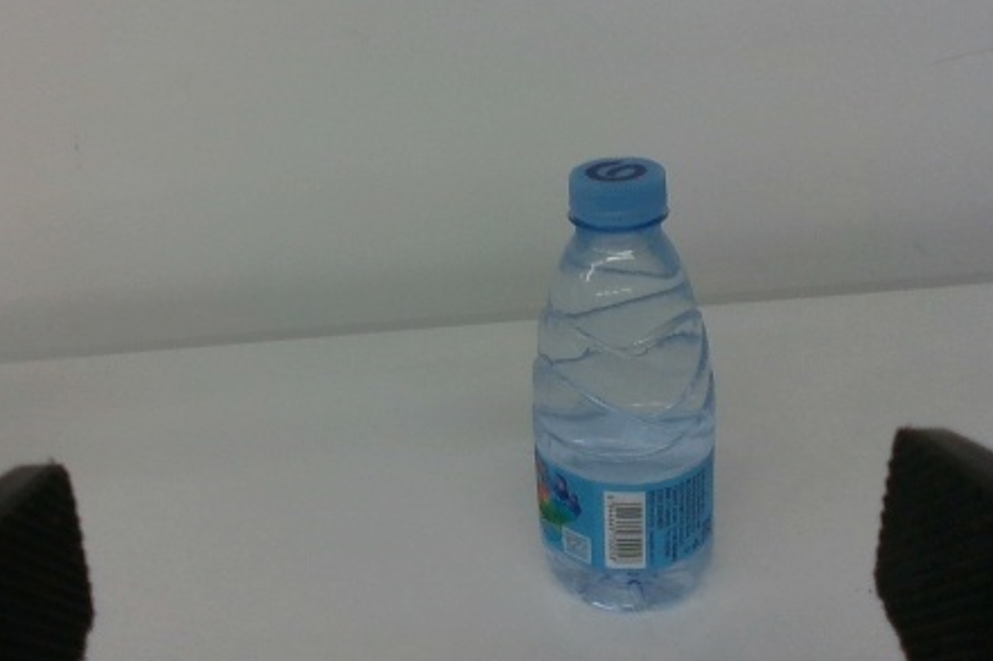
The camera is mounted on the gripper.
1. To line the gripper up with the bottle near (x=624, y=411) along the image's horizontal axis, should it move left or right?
right
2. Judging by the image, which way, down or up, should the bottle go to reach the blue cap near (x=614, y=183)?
up
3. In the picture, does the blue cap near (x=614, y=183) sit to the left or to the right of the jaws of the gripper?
right
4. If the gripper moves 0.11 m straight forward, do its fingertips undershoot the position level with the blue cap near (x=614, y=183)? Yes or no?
Yes.
